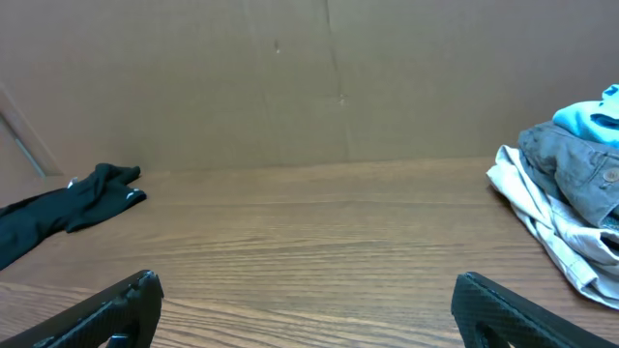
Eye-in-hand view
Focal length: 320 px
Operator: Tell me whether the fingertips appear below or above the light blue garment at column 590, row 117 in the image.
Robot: below
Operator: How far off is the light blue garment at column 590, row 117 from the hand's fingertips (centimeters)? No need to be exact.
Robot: 42 centimeters
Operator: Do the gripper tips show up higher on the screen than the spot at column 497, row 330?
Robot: yes
